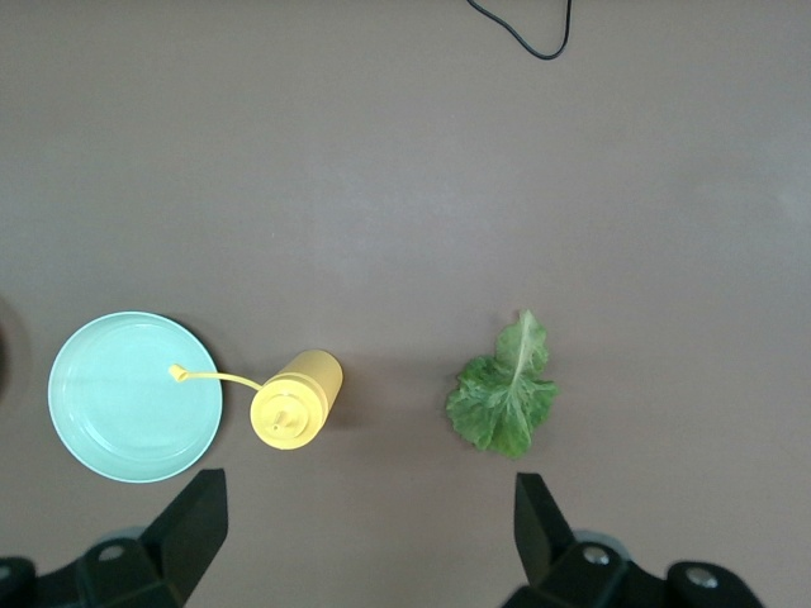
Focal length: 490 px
Input: does the lettuce leaf at (499, 402) fall within 50 cm of gripper tips
Output: Yes.
Input: I want to know the distance between the gripper fingertips and the yellow bottle at (292, 405).
Output: My estimate: 26.2 cm.
